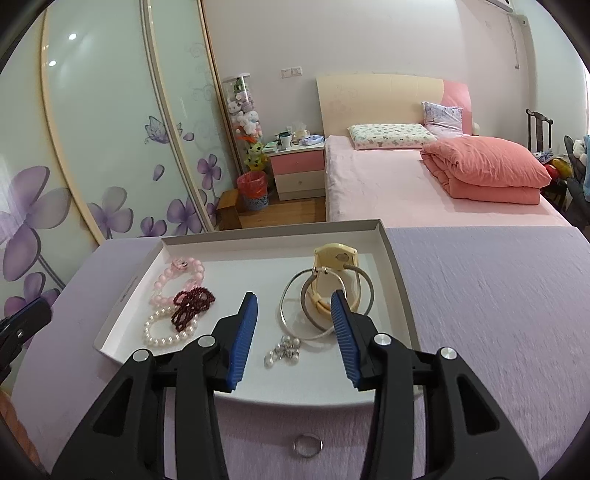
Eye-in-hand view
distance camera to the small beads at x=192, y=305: 22.9 cm
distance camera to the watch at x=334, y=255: 22.8 cm
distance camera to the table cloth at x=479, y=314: 16.5 cm
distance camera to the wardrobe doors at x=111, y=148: 75.2 cm
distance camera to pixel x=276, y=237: 29.5 cm
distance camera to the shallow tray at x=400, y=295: 18.4 cm
